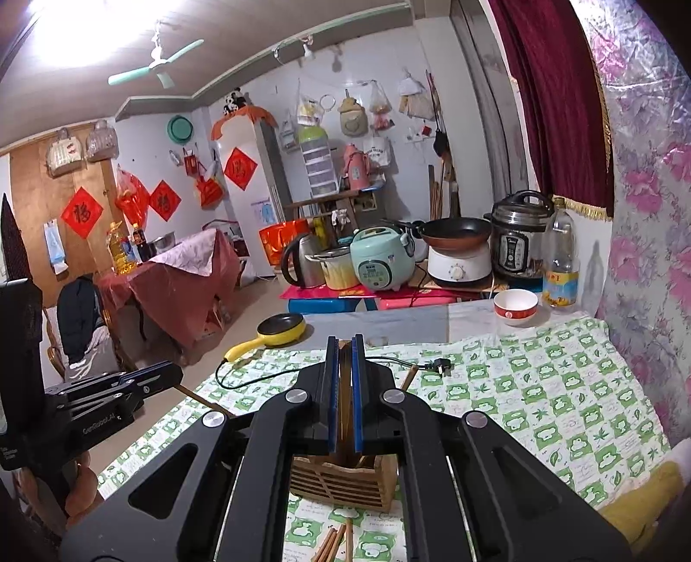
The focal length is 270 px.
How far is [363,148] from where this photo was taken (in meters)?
2.15

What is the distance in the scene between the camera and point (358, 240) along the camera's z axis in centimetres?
94.1

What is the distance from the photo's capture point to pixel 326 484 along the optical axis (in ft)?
0.78

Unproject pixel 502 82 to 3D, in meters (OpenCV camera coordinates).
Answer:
(1.265, -1.572, 1.436)

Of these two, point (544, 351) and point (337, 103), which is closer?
point (544, 351)

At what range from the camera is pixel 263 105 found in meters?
2.27

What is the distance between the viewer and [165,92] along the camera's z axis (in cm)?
162.7

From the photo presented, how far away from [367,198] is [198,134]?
88.19 inches

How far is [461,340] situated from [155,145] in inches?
121.93

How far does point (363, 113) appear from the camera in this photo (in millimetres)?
2049

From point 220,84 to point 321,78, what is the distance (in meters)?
1.07

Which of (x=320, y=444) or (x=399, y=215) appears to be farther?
(x=399, y=215)

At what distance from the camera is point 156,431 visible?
397 millimetres

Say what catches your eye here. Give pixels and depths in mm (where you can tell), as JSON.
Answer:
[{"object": "chopstick", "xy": [344, 389]}, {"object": "wooden holder", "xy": [341, 482], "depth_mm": 226}]

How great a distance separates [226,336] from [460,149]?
234.5cm

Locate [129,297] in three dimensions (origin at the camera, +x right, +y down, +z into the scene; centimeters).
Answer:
(-127.0, 12.3, 117.5)

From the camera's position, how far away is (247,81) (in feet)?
7.05

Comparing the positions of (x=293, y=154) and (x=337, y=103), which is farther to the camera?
(x=293, y=154)
